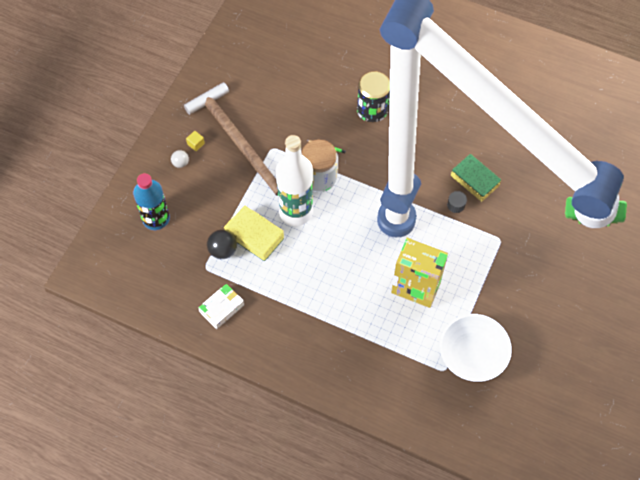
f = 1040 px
Operator: If I'm looking through this camera, how far away is the jar at <322, 164>?
(1) 2.29 m
(2) 1.52 m
Robot: (1)
Operator: How far apart are the spot at <143, 216> and the bowl at <475, 347> in real space, point to point?
(1) 0.78 m
(2) 0.55 m
Robot: (1)
Operator: distance from camera to the spot at <411, 273>?
(1) 9.98 m
(2) 4.62 m
(3) 2.13 m
Robot: (3)
Operator: I'd like the distance from the camera to the box at <221, 306>.
(1) 1.12 m
(2) 4.42 m
(3) 2.22 m
Robot: (3)
Operator: Find the distance between the can at <373, 96> and the camera.
(1) 5.10 m
(2) 23.75 m
(3) 11.00 m
(4) 2.36 m
Robot: (4)
Operator: How far would I have to move to get from the spot at <209, 99> to the can at <373, 96> in a straight line?
(1) 0.19 m
(2) 1.72 m
(3) 0.83 m
(4) 0.40 m
Robot: (4)
